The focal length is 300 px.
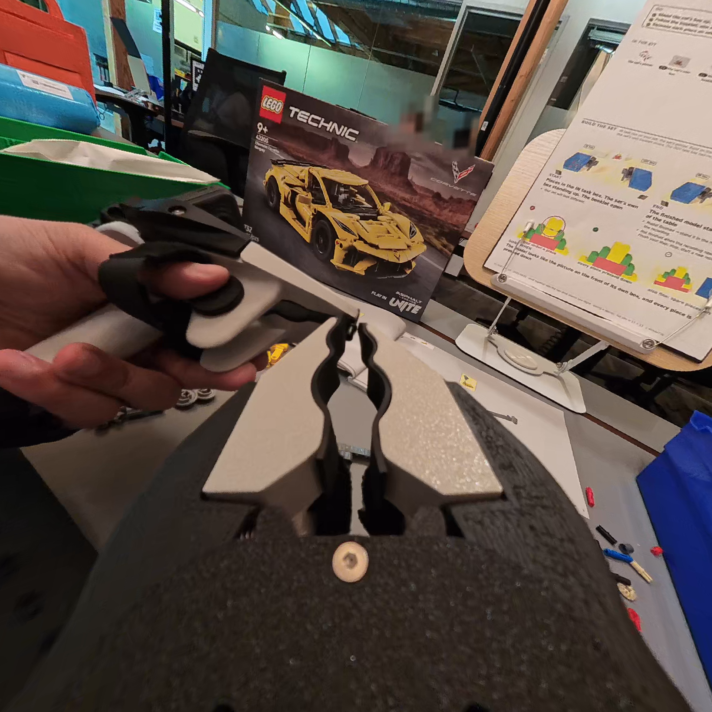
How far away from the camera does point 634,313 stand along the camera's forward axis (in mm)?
388

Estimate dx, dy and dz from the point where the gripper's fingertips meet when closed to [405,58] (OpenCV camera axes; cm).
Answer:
(58.9, -349.0, 337.1)

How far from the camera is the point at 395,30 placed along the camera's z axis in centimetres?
347.5

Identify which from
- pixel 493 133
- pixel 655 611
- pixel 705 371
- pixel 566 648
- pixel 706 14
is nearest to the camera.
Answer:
pixel 566 648

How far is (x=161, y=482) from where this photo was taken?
6.6 cm

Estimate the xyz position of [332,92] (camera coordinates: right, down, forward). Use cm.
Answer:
(-31.4, -346.0, 391.8)

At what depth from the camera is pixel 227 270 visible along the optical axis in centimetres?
14.4

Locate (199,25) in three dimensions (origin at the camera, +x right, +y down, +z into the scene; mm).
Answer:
(-2274, -4804, 4346)

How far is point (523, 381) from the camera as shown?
48.8 cm

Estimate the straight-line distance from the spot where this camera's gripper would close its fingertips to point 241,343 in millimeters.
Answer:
61

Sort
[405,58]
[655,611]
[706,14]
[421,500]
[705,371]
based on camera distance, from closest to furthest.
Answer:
[421,500], [655,611], [706,14], [705,371], [405,58]

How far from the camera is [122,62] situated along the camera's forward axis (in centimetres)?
353.9

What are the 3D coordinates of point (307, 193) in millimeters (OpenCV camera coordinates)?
(-82, -276, 507)

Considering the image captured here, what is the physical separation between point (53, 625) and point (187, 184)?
1.675ft

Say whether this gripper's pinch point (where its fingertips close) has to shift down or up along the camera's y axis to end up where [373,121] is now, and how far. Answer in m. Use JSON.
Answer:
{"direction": "up", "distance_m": 0.331}

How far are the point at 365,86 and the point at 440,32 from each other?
955 millimetres

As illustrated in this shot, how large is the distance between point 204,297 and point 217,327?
0.02 m

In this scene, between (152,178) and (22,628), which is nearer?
(22,628)

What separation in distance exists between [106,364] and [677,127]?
647mm

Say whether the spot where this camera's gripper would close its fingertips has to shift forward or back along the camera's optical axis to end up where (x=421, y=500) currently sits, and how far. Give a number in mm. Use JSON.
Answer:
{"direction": "back", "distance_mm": 87}

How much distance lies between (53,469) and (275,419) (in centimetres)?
19.9

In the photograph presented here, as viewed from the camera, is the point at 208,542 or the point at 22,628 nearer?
the point at 208,542

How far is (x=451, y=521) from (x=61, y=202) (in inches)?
20.58

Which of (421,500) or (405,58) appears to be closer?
(421,500)

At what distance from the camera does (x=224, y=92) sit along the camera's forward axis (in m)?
1.29

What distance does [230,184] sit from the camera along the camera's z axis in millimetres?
1167

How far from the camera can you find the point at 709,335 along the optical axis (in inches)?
14.21
